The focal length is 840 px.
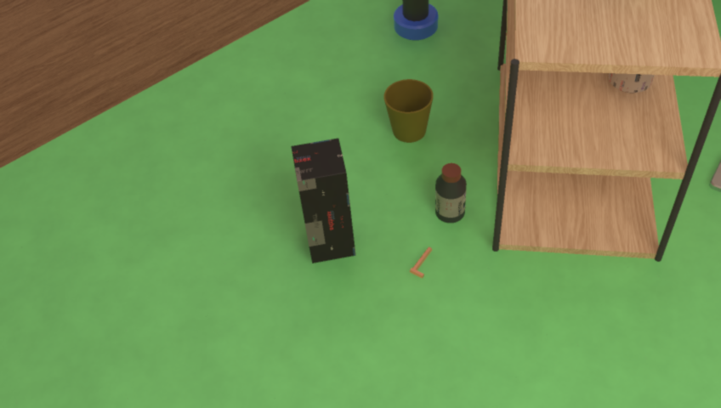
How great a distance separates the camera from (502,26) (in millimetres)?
1505

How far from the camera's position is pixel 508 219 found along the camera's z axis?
4.397 ft

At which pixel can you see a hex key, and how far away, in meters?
[419,263], 1.304 meters

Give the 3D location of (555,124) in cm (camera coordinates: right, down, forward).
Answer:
(28.2, -11.5, 121.0)

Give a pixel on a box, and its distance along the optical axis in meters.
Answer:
(325, 199), 1.212 meters

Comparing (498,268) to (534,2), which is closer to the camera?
(534,2)

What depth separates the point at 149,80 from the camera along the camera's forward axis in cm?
269.8

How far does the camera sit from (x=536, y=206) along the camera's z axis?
1.353m

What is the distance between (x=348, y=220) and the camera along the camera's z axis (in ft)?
4.128

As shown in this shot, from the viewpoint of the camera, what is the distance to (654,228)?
51.64 inches

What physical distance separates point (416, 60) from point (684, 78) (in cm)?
49.5

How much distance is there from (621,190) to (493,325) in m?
0.331

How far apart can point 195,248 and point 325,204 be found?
0.266 meters

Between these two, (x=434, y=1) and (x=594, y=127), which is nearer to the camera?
(x=594, y=127)

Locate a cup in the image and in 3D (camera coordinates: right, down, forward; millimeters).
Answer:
[408,101], at (85, -182, 1487)

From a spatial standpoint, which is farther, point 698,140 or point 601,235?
point 601,235

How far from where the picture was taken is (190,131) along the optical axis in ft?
5.025

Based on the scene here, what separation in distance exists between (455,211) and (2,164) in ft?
5.537

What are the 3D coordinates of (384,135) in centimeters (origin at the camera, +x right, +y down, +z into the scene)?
(4.3, -12.2, 149.4)

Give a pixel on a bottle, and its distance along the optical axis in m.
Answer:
[451,194], 1.304 m

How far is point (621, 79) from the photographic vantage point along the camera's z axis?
1.223 m
